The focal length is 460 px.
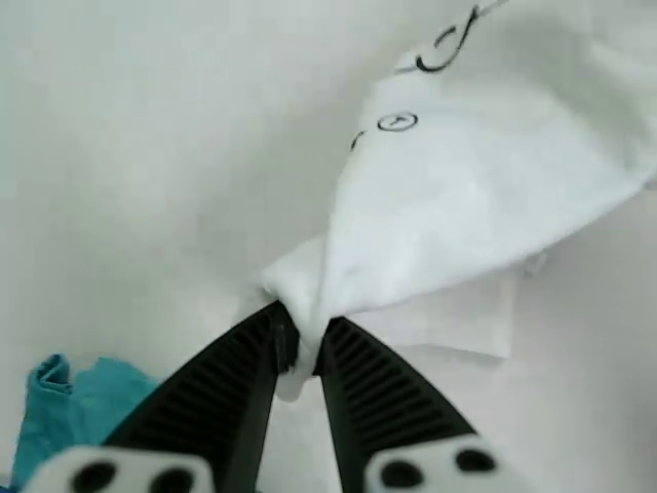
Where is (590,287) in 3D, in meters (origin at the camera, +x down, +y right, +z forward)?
(0.021, 0.139, 0.248)

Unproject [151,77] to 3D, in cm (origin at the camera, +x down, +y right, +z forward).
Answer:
(-10.3, -10.9, 28.3)

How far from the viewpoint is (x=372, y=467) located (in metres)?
0.072

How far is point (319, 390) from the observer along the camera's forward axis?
0.282 m

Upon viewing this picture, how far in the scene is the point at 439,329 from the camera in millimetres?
264

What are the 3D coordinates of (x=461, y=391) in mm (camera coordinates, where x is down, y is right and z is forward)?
(83, 75, 265)

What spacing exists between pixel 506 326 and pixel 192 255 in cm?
19.0

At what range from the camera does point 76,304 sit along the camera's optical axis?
30.8 cm

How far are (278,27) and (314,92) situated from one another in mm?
42

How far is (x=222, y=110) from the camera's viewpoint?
27.7 cm

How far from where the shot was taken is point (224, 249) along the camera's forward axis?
11.23 inches

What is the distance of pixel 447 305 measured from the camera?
0.859 feet

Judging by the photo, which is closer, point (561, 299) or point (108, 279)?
point (561, 299)

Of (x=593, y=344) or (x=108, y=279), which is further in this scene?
(x=108, y=279)

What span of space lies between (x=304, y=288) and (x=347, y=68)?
0.560ft

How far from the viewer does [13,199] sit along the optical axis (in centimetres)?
30.9

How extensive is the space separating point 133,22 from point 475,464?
303 mm

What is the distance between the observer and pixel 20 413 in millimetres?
326

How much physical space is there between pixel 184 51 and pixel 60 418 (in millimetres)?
238

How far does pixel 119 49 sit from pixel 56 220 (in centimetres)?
11.6
